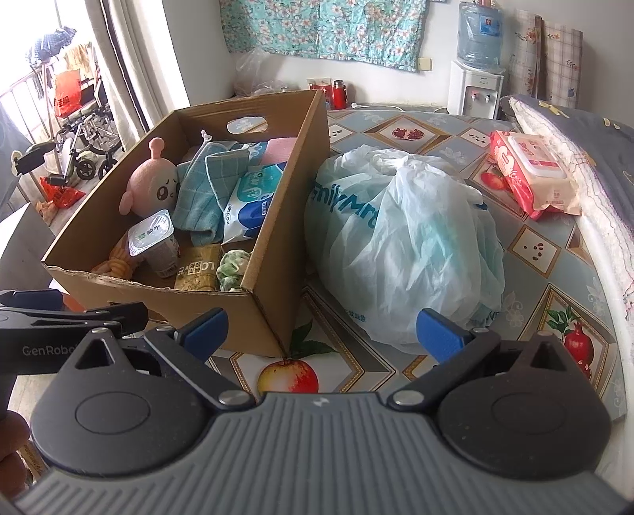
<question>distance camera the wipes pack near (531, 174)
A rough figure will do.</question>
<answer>34 cm</answer>
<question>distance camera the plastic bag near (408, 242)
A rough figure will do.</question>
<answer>23 cm</answer>
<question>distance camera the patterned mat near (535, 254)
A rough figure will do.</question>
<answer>31 cm</answer>
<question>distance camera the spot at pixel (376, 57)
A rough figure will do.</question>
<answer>157 cm</answer>
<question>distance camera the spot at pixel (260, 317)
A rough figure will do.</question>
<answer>20 cm</answer>
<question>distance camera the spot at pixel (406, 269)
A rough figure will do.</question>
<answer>22 cm</answer>
